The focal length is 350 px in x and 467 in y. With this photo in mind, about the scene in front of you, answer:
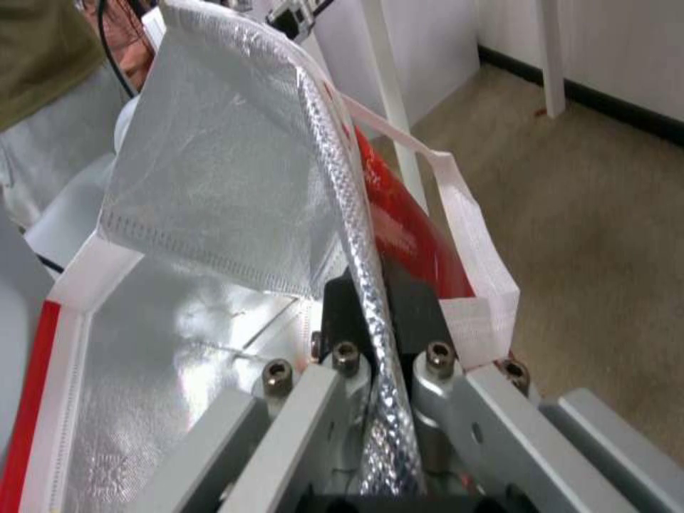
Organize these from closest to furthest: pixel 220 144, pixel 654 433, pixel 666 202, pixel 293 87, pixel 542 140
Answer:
pixel 293 87, pixel 220 144, pixel 654 433, pixel 666 202, pixel 542 140

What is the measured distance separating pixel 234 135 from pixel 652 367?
2.763ft

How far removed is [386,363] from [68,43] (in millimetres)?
758

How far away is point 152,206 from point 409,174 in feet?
3.037

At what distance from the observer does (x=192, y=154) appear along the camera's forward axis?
191mm

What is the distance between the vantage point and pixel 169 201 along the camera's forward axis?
7.71 inches

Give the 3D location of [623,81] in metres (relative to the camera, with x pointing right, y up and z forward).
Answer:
(0.780, 0.374, 0.946)

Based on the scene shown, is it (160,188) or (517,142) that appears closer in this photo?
(160,188)

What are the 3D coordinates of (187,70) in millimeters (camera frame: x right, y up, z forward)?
(-79, 73, 175)

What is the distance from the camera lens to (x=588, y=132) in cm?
102.3

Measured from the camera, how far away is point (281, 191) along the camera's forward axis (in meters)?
0.195

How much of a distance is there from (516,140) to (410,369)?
4.069 feet

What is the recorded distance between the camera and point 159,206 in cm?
19.5

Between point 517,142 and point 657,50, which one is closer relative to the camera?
point 657,50

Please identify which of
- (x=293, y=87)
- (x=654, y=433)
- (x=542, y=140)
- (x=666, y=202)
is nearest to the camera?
(x=293, y=87)

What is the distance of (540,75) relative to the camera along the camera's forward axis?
3.993ft

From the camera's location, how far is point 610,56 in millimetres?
945

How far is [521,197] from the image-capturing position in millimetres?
1029

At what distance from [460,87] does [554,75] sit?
45.3cm

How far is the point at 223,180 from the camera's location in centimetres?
19.7

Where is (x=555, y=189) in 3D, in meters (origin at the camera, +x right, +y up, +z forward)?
(0.610, 0.153, 0.982)

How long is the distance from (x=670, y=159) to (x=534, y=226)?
0.333 metres

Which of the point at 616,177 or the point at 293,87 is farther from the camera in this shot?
the point at 616,177
